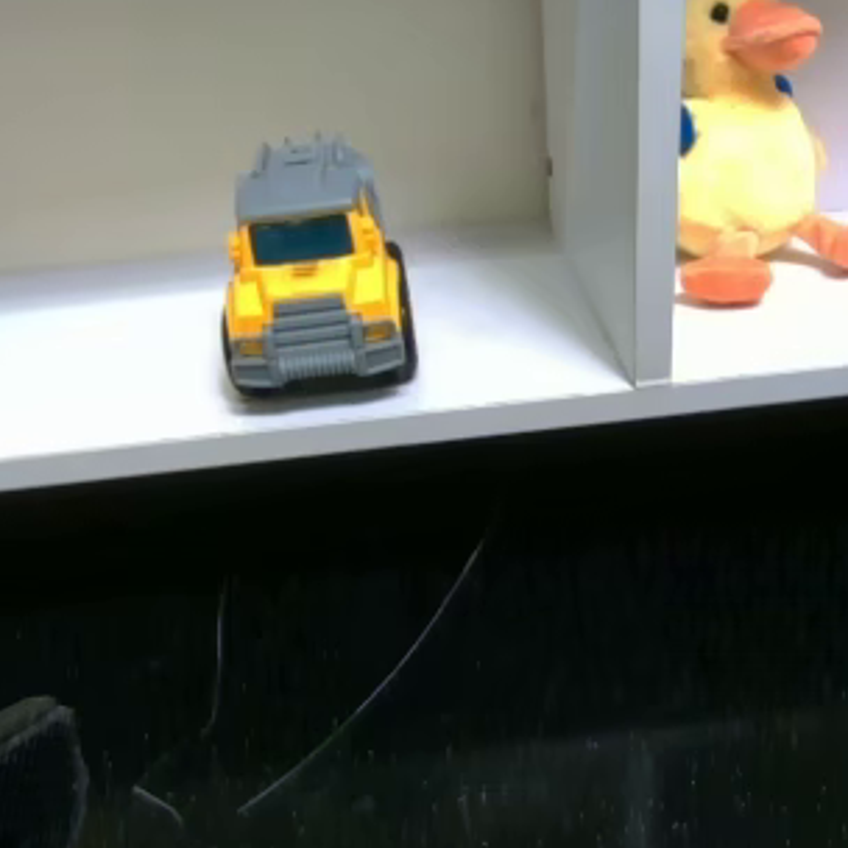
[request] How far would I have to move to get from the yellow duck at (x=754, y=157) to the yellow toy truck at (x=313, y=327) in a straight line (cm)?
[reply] Best guess: 18.4 cm.
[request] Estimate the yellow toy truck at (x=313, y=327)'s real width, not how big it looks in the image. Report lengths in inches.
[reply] Around 2.1 in across.
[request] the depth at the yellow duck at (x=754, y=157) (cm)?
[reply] Maybe 34.1 cm.
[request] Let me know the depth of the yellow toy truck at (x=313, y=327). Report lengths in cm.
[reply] About 28.2 cm from the camera.
